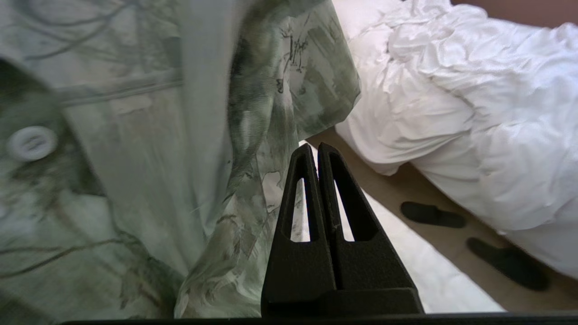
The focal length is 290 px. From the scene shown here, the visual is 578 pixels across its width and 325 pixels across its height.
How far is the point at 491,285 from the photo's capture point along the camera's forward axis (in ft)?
3.72

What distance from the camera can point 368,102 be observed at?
120.3cm

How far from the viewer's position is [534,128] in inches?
31.37

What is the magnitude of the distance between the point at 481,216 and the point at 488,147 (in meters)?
0.30

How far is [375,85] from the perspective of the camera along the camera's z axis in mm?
1194

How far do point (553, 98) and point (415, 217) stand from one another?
0.73 meters

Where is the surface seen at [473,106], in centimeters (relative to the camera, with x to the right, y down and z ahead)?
(57.2, -19.3, 91.8)

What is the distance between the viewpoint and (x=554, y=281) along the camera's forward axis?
3.646 feet

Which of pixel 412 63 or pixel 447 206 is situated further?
pixel 447 206

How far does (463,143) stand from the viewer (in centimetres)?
97.0

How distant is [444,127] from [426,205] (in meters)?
0.53

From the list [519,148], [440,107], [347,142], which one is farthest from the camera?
[347,142]

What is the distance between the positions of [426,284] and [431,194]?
1011 millimetres

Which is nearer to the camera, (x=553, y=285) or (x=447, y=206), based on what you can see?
(x=553, y=285)

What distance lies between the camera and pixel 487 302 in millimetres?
535

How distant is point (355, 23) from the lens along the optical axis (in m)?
1.45

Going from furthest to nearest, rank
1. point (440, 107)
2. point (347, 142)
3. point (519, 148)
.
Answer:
point (347, 142) > point (440, 107) > point (519, 148)

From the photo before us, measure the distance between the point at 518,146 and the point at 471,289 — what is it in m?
0.46

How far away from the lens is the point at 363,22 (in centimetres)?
145.6

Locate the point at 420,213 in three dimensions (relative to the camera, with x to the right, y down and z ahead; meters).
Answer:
(0.612, 0.220, 1.394)

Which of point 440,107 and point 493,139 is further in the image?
point 440,107

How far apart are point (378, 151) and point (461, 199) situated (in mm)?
348

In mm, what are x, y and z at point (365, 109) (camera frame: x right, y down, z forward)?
(305, -242, 1214)
